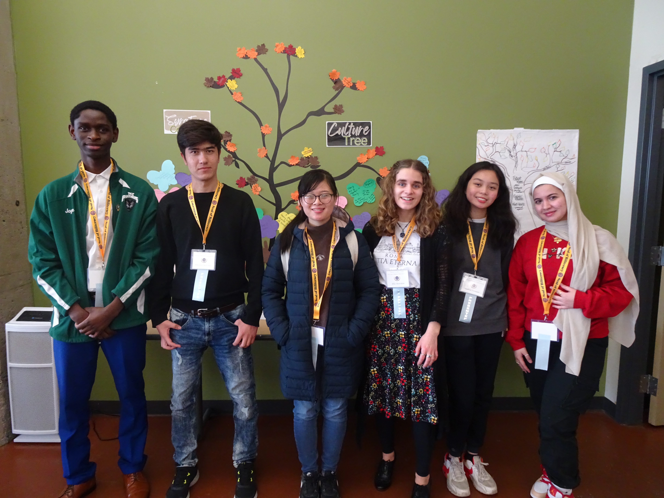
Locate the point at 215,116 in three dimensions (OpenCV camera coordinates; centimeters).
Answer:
(-82, -93, 249)

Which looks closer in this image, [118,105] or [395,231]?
[395,231]

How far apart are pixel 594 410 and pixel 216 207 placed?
3092 mm

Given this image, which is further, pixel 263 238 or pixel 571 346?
pixel 263 238

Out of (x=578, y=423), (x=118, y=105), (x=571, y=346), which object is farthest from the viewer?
(x=118, y=105)

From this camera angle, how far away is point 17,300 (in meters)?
2.41

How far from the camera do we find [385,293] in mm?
1768

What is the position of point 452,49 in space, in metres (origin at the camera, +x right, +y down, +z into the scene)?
(0.84, -1.39, 2.47)

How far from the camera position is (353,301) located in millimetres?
1724

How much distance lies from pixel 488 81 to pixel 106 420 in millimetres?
3679

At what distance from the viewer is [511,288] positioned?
71.9 inches

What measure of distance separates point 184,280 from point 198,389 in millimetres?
1035

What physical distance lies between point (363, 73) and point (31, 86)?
7.50 feet

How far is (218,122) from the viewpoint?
2500mm

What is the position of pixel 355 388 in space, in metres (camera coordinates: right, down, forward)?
(0.12, 0.69, 1.75)

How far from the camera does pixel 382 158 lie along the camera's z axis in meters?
2.54

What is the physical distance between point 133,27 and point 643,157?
11.7ft

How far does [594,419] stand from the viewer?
102 inches

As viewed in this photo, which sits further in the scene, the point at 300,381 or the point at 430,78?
the point at 430,78

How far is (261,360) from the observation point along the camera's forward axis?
8.84 ft

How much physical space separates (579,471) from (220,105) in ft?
10.6

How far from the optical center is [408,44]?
2.46 meters

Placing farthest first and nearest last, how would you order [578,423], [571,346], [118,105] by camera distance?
[118,105]
[578,423]
[571,346]
